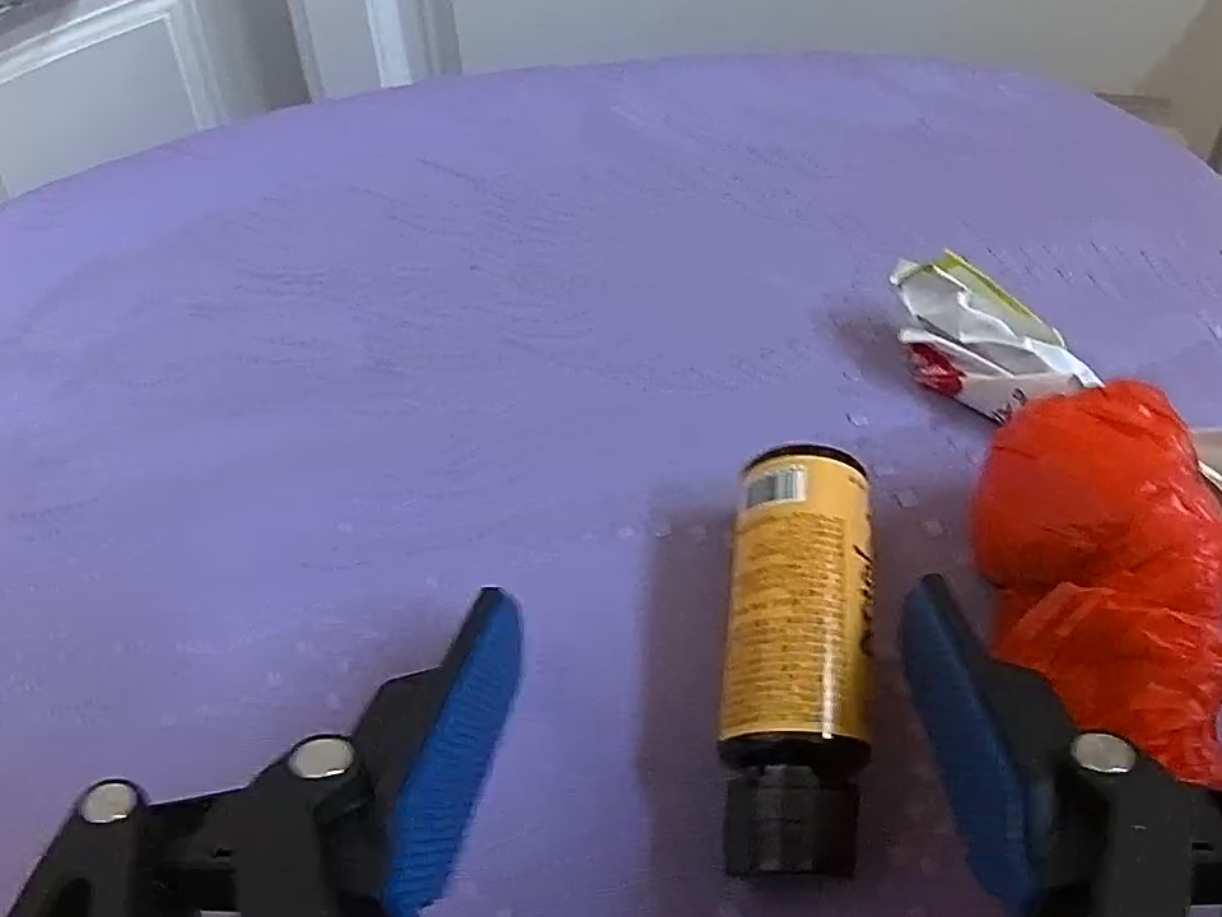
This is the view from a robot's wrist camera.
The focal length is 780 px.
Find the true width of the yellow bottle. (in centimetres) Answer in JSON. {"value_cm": 2.3}
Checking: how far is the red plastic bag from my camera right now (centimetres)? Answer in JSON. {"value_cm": 10.2}
